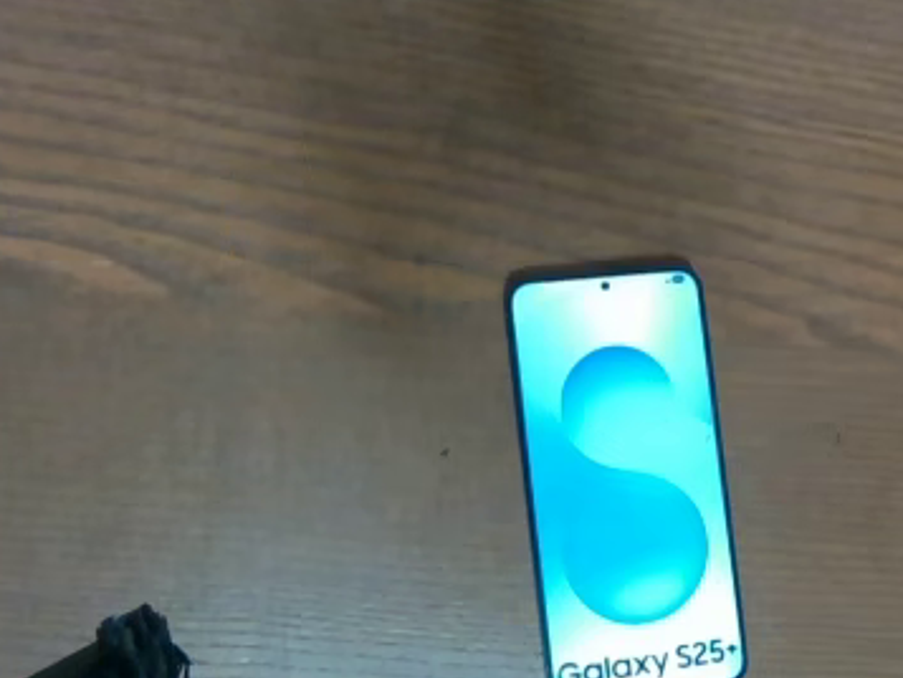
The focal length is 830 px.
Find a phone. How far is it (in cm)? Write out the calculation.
Position in the image: (603, 317)
Edges: (528, 492), (721, 469)
Apparent span = √((721 - 528)² + (492 - 469)²) = 194 px
Actual span ≈ 7.3 cm
Depth = focal length × actual span / apparent span = 830 × 7.3 / 194 = 31.2 cm
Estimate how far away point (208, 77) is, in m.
0.297
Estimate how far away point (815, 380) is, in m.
0.328
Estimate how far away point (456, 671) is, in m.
0.296
